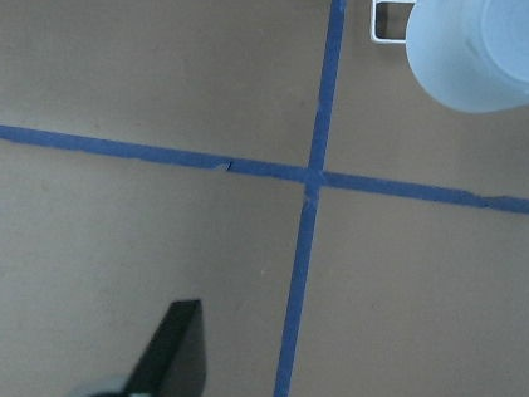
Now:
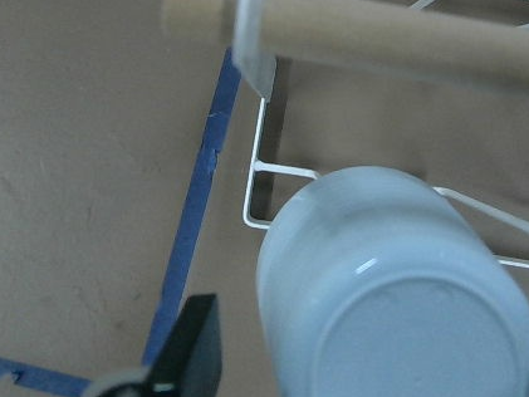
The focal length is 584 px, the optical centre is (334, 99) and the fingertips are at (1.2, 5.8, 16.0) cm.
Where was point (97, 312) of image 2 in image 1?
[276, 117]
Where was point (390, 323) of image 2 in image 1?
out of view
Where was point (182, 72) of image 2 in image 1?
out of view
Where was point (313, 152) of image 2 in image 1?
out of view
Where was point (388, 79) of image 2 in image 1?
out of view
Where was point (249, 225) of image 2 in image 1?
[376, 41]
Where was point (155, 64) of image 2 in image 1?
out of view
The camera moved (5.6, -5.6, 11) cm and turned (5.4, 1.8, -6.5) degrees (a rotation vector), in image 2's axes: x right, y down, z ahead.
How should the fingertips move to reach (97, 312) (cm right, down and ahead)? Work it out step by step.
Same point in image 1: (276, 117)
Lens distortion: small
Corrected for the turn = (276, 117) rotated by (-5.4, -1.8, 6.5) degrees = (252, 165)
Shift in x = 252 − 97 = 155 px
Pixels from centre = 252 − 334 = -82 px
Depth = (focal length × move right − pixels from centre × move ahead) ÷ shift = (584 × 5.6 − (-82) × 11) ÷ 155 = (3270.4 − (-902)) ÷ 155 = 4172.4 ÷ 155 = 26.9 cm
Right of the camera = (x − centre x) × depth ÷ focal length = (97 − 334) × 26.9 ÷ 584 = -10.9 cm
Down from the camera = (y − centre y) × depth ÷ focal length = (312 − 99) × 26.9 ÷ 584 = 9.8 cm
From the fingertips = (right, down, depth) − fingertips = (-10.9, 9.8, 26.9) − (1.2, 5.8, 16.0) = (-12.1, 4.0, 10.9) cm
Would closing now pinch that exact spot? no
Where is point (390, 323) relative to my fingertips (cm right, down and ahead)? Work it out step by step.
Same point in image 1: out of view, so can't triangulate
Depth ≈ 11.9 cm
Right of the camera = (x − centre x) × depth ÷ focal length = (390 − 334) × 11.9 ÷ 584 = 1.1 cm
Down from the camera = (y − centre y) × depth ÷ focal length = (323 − 99) × 11.9 ÷ 584 = 4.6 cm
From the fingertips = (right, down, depth) − fingertips = (1.1, 4.6, 11.9) − (1.2, 5.8, 16.0) = (-0.1, -1.2, -4.1) cm
Would closing now pinch that exact spot? maybe
